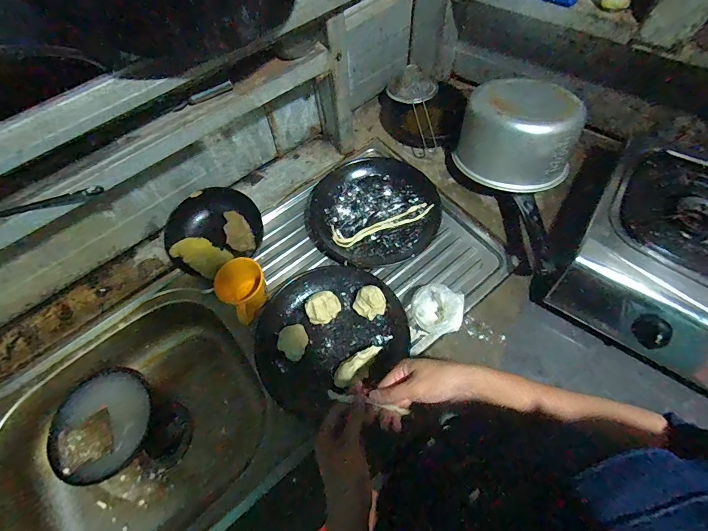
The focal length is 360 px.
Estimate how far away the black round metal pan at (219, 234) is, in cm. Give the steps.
Edge pixels: (163, 235), (264, 235)
Actual size ≈ 19.8 cm
Apparent size = 264 − 163 = 101 px
Distance from the camera = focal length × actual size / apparent size = 360 × 19.8 / 101 = 70.6 cm
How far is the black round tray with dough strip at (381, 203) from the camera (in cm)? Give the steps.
Edge pixels: (304, 214), (441, 214)
Actual size ≈ 28.5 cm
Apparent size = 441 − 304 = 137 px
Distance from the camera = focal length × actual size / apparent size = 360 × 28.5 / 137 = 74.9 cm
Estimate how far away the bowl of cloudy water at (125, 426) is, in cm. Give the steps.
Edge pixels: (100, 373), (100, 483)
Actual size ≈ 20.0 cm
Apparent size = 483 − 373 = 110 px
Distance from the camera = focal length × actual size / apparent size = 360 × 20.0 / 110 = 65.5 cm
